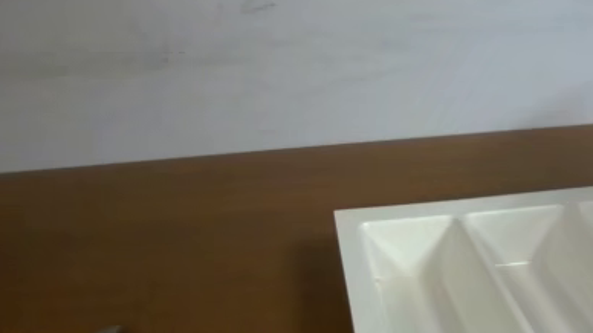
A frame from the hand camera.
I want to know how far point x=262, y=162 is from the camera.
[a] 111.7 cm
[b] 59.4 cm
[b]
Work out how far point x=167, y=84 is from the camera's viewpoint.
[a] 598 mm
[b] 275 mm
[a]
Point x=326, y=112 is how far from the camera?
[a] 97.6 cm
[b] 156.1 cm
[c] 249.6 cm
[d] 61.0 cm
[d]
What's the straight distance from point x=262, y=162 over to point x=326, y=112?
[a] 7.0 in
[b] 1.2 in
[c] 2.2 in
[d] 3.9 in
[d]
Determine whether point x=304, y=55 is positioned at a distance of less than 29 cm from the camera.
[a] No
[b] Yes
[a]
